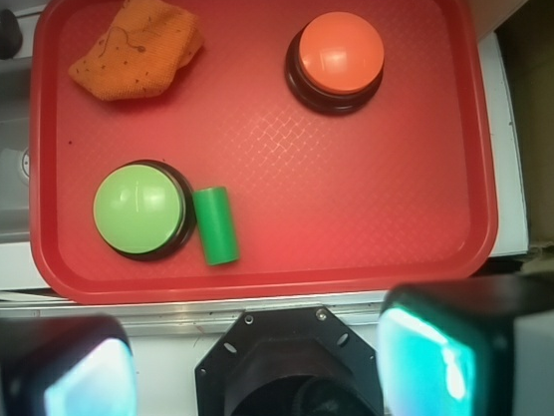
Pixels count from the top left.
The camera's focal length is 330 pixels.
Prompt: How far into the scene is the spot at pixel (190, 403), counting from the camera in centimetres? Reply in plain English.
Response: The camera is separated from the spot at pixel (190, 403) by 26.7cm.

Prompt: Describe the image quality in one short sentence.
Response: The image is slightly soft and hazy, with bright glare near the bottom corners.

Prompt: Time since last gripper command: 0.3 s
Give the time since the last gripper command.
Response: 0.3 s

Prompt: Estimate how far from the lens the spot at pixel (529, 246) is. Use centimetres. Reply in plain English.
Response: The spot at pixel (529, 246) has a depth from the camera of 30.3cm.

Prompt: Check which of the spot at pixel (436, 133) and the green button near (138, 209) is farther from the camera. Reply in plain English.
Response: Of the spot at pixel (436, 133) and the green button near (138, 209), the one with the larger depth is the spot at pixel (436, 133).

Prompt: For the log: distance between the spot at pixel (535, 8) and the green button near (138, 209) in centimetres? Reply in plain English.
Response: The real-world distance between the spot at pixel (535, 8) and the green button near (138, 209) is approximately 39.5cm.

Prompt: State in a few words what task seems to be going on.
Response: Handling small objects on a tray

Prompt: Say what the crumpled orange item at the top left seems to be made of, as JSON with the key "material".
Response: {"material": "fabric"}

